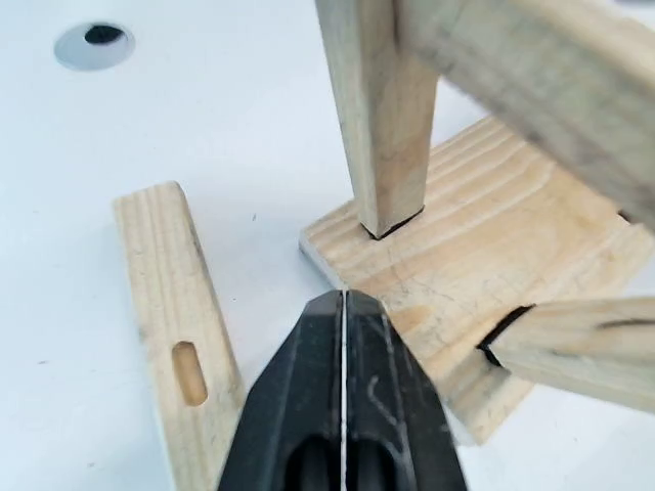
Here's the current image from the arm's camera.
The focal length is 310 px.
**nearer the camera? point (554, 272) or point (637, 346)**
point (637, 346)

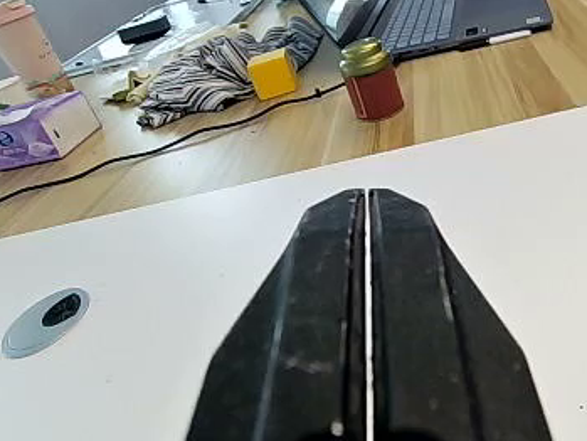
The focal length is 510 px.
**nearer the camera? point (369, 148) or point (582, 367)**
point (582, 367)

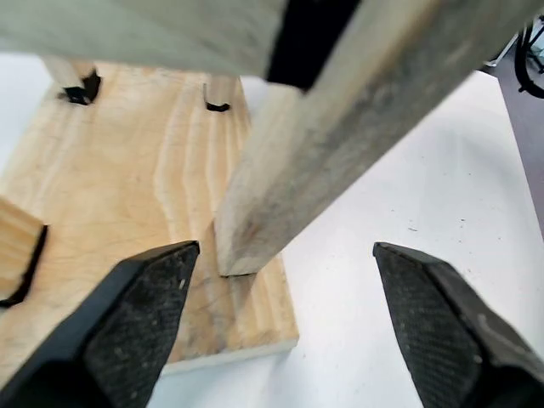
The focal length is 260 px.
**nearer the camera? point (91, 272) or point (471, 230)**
point (91, 272)

